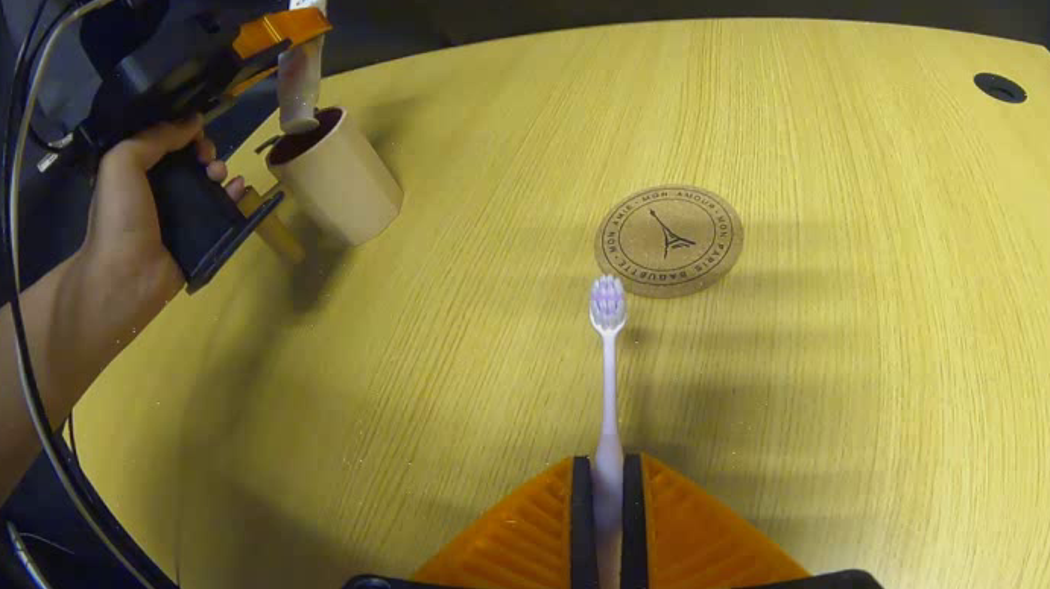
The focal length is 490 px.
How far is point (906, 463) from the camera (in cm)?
17.4
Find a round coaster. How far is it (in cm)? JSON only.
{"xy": [669, 234], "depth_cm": 29.7}
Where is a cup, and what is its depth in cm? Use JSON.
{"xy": [324, 166], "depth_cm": 30.3}
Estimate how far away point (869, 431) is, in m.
0.190
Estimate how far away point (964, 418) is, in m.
0.177
